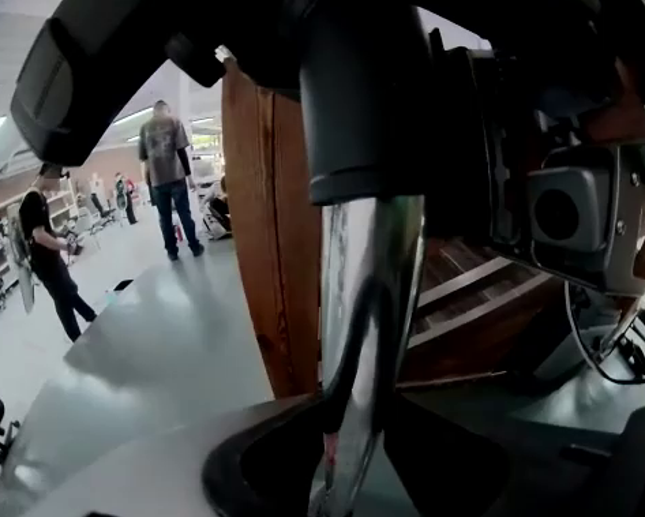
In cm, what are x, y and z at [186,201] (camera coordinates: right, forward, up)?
(-152.9, 216.6, 67.3)

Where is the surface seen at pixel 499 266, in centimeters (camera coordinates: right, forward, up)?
(48.0, 44.3, -0.6)

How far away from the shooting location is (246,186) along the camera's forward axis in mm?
306

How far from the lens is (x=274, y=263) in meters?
0.367

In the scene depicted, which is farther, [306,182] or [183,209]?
[183,209]

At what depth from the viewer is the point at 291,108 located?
27.0 centimetres

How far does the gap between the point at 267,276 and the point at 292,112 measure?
0.875ft

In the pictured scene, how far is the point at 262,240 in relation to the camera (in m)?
0.345

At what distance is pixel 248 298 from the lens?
0.396 meters

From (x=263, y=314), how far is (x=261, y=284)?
78 millimetres

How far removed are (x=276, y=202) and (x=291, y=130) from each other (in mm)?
108

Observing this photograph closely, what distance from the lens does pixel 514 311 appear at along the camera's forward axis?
2.053ft

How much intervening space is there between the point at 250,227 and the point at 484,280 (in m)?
0.579

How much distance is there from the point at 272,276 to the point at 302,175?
7.16 inches

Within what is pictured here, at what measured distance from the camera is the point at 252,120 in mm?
268

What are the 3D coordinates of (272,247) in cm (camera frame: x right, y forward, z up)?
(-8.5, 35.2, 1.9)

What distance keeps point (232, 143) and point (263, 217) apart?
0.118 m

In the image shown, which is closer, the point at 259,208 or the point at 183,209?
the point at 259,208

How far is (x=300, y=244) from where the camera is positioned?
35.9cm

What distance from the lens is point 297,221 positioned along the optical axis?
1.119ft
